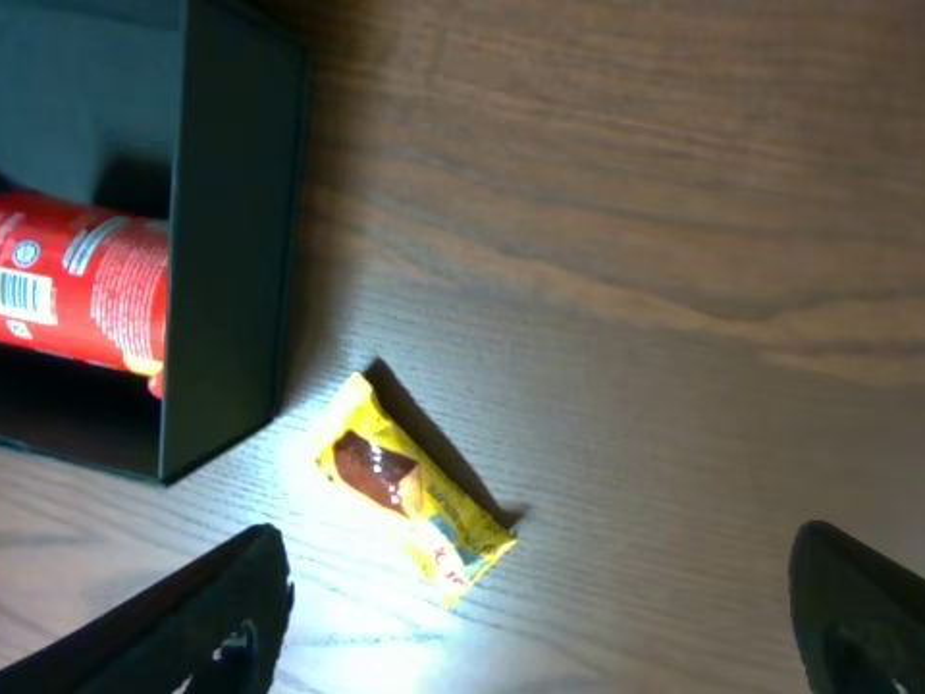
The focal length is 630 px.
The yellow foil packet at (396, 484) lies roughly 0.204 m from the fingertips.
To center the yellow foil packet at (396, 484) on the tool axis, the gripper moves 0.063 m to the left and 0.107 m down.
